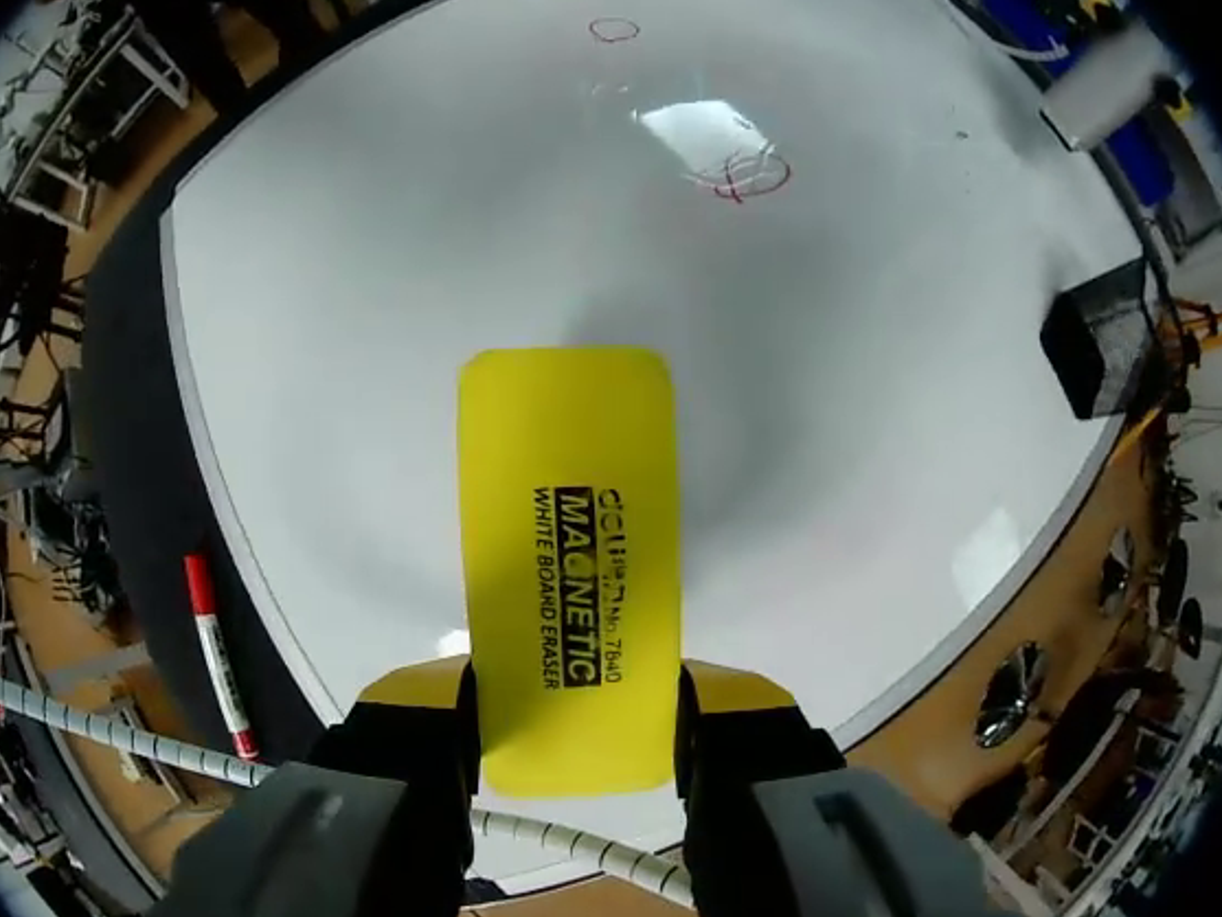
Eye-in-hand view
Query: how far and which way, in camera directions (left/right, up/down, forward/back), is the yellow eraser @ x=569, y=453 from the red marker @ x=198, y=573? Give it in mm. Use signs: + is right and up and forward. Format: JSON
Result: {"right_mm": 230, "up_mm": 69, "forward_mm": -112}
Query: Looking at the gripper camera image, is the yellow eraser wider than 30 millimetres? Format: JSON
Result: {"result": true}
